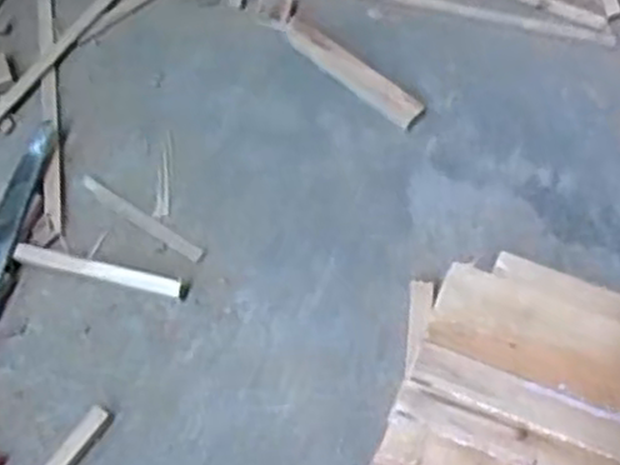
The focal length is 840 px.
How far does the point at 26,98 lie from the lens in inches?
38.64

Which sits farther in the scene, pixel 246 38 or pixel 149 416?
pixel 246 38

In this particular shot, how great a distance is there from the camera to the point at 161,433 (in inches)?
31.91

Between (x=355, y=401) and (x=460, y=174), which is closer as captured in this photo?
(x=355, y=401)

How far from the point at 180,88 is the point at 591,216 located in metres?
0.480

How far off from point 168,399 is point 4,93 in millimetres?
425

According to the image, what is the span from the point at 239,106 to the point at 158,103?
0.094 meters

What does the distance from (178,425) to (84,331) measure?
0.478ft

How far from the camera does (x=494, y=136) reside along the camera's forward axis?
36.49 inches

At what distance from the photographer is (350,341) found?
33.07 inches

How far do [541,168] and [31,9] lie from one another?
643 millimetres

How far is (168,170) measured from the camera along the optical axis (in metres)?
0.927

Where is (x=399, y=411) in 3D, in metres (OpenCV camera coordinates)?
(0.068, 0.137, 0.640)

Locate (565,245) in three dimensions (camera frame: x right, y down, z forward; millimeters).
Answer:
(267, 14, 875)

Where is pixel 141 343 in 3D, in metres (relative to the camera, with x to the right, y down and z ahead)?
(-0.172, 0.113, 0.854)

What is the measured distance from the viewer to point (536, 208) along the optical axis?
896 millimetres

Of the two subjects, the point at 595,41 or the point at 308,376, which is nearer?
the point at 308,376

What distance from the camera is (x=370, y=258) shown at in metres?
0.875

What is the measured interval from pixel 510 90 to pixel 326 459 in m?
0.461

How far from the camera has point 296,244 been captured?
35.10 inches

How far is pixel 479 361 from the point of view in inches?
25.91
